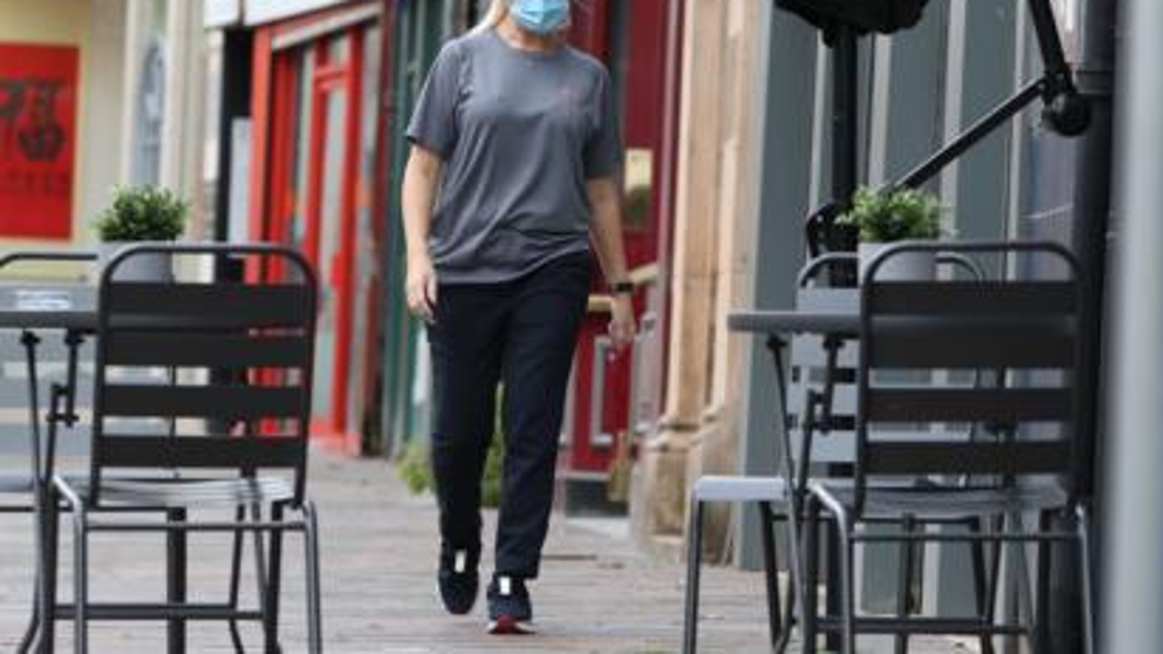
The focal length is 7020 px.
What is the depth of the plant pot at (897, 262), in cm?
1291.4
